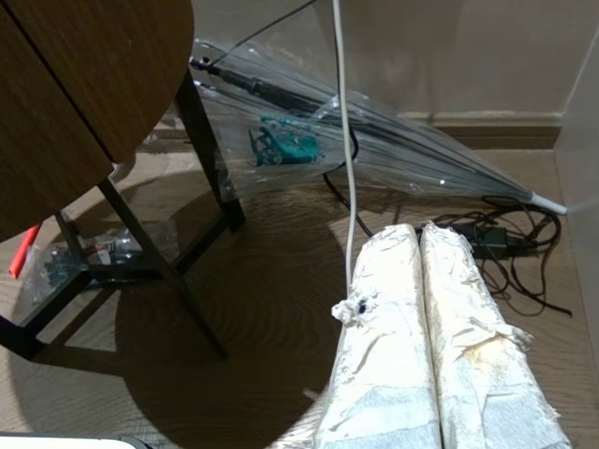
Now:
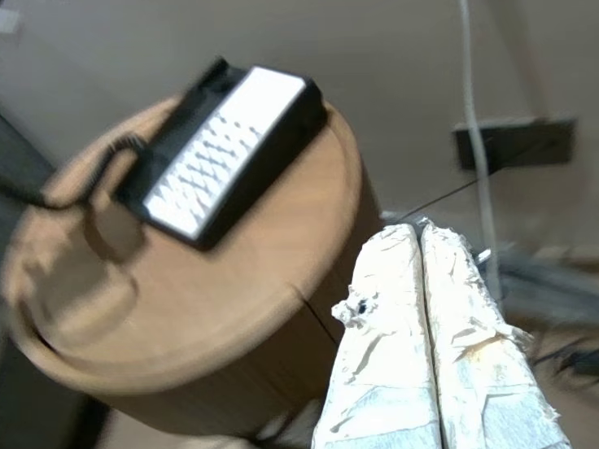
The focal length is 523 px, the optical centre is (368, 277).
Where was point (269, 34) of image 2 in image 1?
out of view
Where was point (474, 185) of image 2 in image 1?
[322, 9]
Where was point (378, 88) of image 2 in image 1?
out of view
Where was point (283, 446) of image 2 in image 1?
[68, 351]
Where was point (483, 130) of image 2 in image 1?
out of view
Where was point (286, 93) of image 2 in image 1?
out of view
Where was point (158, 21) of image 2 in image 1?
out of view
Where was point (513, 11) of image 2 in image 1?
out of view
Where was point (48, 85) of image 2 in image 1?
out of view
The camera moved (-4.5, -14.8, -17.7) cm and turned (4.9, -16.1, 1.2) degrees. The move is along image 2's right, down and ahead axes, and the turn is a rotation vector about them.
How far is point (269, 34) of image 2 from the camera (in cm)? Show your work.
In image 1: out of view, so can't triangulate
Depth ≈ 67.8 cm
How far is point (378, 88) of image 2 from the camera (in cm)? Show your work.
In image 1: out of view, so can't triangulate
Depth ≈ 72.5 cm
